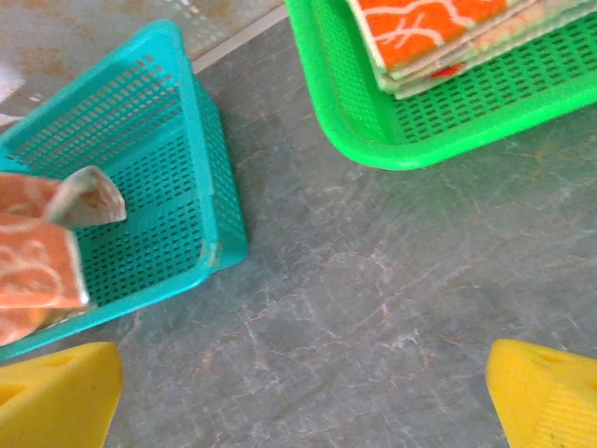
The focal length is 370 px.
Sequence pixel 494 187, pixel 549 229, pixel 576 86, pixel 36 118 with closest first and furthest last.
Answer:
1. pixel 576 86
2. pixel 549 229
3. pixel 494 187
4. pixel 36 118

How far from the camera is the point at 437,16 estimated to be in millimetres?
295

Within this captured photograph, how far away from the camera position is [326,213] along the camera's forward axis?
1.153 ft

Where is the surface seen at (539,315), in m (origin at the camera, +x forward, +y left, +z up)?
(0.264, -0.173, -0.069)

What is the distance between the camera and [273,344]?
1.149ft

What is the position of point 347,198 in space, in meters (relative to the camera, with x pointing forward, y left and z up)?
(0.345, -0.043, 0.021)

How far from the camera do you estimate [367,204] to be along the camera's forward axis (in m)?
0.335

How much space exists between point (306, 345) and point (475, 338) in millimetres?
144

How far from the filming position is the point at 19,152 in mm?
447

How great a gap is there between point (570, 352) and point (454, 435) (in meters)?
0.103

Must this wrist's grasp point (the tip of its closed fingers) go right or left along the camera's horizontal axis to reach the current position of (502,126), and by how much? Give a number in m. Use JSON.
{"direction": "right", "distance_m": 0.114}

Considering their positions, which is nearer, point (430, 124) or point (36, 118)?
point (430, 124)

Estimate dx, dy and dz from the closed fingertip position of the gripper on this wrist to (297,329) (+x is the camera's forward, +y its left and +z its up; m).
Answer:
(0.249, 0.005, -0.066)

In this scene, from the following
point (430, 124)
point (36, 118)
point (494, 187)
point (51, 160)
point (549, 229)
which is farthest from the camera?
point (51, 160)

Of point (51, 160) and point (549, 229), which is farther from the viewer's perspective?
point (51, 160)

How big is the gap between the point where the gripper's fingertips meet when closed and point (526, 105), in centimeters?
19.6

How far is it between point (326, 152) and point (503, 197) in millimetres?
162

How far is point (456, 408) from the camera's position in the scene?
0.905 feet

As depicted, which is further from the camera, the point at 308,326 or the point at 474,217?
the point at 308,326

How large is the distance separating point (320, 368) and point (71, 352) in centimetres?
27.2

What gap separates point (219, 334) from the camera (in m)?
0.378

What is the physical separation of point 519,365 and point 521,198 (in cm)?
24.1

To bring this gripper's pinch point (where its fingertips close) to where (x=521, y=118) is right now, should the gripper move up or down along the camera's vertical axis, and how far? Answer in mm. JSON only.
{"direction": "up", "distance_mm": 93}

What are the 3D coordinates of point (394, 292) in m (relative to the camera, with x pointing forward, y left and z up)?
(0.311, -0.078, -0.061)

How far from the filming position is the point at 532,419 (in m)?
0.077

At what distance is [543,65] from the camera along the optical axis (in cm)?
28.8

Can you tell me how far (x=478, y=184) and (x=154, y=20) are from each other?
1.324 ft
